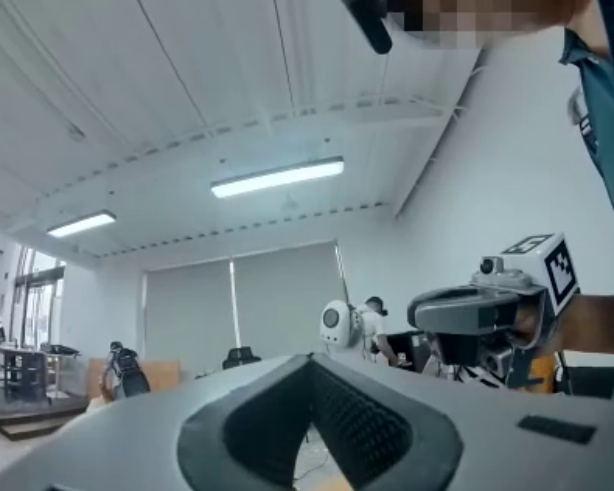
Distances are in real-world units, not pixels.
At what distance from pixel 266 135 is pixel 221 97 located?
0.472 meters

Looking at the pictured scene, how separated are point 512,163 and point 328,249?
265.0cm

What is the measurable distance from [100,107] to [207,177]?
1200 millimetres

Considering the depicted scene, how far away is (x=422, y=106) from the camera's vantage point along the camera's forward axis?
5.636 ft

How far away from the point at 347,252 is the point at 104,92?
3.321m

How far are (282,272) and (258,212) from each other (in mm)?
1026

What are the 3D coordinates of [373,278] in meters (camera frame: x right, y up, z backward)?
(0.989, -0.499, -3.392)

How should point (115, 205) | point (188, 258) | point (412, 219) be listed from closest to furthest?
point (115, 205) < point (412, 219) < point (188, 258)

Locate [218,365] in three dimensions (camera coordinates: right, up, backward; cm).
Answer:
(-135.6, -187.1, -327.7)

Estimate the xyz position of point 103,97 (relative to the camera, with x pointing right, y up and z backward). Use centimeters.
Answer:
(-143.8, 104.0, -115.4)

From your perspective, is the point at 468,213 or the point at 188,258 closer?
the point at 468,213

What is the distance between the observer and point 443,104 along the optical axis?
1.582m

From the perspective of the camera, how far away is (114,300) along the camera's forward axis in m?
3.459

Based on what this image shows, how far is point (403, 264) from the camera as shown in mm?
3391

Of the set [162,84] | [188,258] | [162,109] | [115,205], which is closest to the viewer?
[162,84]

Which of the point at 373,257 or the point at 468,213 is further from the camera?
the point at 373,257

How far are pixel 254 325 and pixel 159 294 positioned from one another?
180.1 cm

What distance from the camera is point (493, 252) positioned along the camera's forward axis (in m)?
1.725

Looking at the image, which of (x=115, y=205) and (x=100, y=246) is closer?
(x=115, y=205)

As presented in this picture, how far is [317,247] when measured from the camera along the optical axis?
3640 millimetres

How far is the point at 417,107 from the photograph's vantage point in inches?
67.61

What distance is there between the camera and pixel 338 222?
3.599 m

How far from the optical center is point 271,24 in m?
1.037
